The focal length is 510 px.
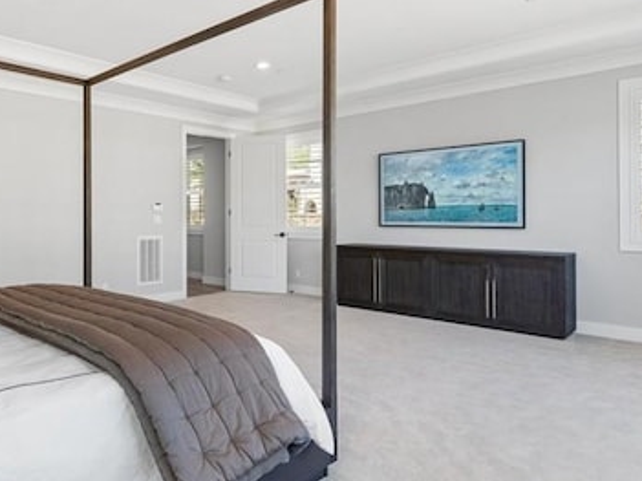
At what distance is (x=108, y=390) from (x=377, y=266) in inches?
182

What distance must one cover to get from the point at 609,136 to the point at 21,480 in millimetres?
5300

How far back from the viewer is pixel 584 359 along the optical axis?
4.42 meters

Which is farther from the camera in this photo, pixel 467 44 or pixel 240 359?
pixel 467 44

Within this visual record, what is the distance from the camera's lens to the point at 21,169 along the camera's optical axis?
178 inches

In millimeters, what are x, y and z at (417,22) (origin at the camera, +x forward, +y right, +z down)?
(4278, 742, -1772)

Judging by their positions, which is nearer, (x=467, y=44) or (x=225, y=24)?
(x=225, y=24)

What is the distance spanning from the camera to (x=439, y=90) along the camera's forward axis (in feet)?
19.3

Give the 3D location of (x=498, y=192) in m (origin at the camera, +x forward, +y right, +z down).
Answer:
(5.63, 1.72, -0.50)

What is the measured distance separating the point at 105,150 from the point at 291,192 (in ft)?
8.58

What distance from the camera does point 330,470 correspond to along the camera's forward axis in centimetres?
240

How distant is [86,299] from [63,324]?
0.62 meters

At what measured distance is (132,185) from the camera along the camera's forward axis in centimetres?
574

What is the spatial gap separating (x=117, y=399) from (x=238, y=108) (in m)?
5.47

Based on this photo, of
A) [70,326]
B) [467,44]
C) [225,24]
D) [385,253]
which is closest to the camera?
[70,326]

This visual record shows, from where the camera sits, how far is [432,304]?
18.5ft

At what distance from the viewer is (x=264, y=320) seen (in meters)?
5.28

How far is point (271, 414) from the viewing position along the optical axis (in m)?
1.90

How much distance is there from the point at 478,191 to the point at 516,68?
1244 millimetres

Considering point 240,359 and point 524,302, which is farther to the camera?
point 524,302

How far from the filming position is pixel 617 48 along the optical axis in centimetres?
487

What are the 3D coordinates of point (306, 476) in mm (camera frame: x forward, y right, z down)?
(2201, -84, 975)

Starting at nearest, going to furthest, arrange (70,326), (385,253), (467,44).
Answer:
(70,326)
(467,44)
(385,253)
